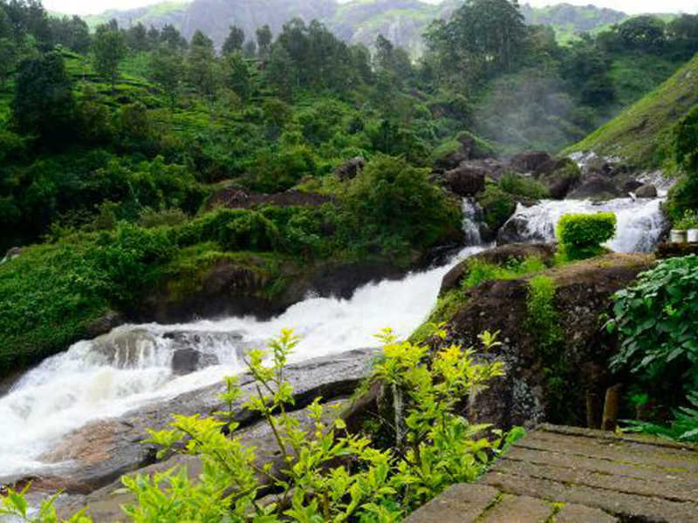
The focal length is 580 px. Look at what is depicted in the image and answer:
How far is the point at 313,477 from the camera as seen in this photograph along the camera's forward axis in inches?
108

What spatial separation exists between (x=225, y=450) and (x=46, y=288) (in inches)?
800

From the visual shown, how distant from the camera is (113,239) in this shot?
22.1m

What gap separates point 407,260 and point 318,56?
4571 centimetres

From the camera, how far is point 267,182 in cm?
2998

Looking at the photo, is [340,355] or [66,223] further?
[66,223]

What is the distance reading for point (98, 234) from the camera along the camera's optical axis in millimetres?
23781

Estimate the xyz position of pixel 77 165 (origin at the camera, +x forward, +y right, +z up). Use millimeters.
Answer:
(32031, -14992, 5318)

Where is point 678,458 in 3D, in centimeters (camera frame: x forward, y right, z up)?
(269, 152, -91)

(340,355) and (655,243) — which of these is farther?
(655,243)

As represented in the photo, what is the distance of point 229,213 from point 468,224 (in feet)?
31.4

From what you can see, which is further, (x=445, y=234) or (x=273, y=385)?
(x=445, y=234)

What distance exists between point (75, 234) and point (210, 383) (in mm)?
13702

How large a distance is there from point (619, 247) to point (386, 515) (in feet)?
61.5

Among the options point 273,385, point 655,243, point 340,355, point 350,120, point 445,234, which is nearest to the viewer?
point 273,385

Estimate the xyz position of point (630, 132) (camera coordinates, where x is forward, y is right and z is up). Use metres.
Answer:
(44.41, 21.52, 9.84)

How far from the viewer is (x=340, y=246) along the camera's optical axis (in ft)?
72.4

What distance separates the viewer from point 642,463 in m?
2.64

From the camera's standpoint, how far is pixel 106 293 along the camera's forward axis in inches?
797

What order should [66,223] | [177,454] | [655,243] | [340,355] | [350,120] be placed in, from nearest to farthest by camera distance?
[177,454] < [340,355] < [655,243] < [66,223] < [350,120]

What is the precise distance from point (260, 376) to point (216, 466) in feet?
1.83

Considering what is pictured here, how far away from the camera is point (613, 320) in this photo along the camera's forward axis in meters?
5.30

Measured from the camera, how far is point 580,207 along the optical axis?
74.2 ft
